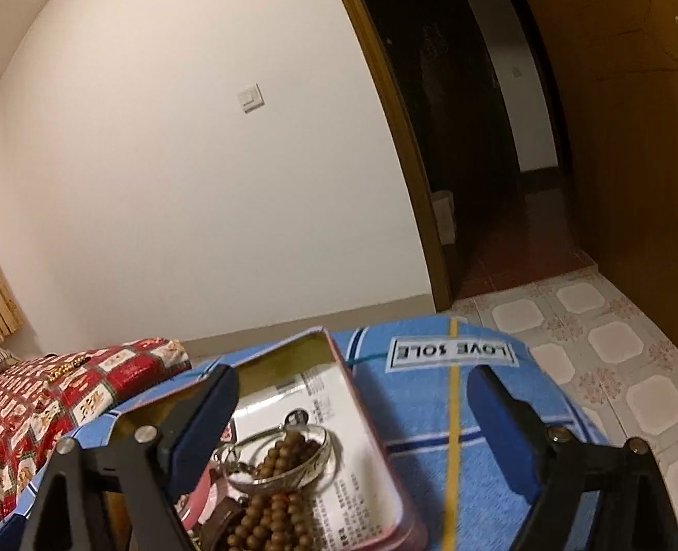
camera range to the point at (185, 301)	56.7 inches
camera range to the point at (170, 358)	19.3 inches
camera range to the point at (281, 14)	33.0 inches
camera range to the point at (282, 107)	39.7 inches
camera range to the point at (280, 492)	5.3 inches
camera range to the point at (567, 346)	32.5 inches
